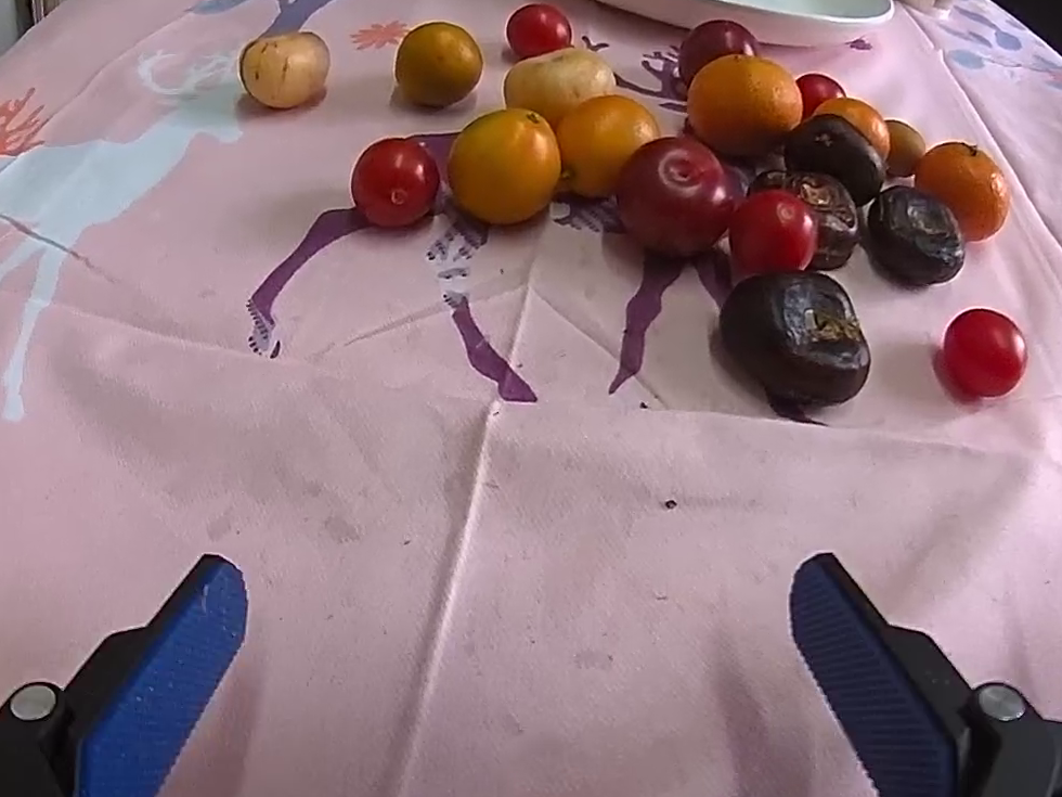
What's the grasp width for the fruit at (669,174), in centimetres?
3.8 centimetres
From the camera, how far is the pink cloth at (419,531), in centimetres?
15.3 centimetres
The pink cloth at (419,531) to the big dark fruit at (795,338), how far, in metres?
0.111 metres
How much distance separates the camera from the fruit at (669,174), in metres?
0.193 metres
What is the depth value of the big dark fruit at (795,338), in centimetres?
17.1 centimetres
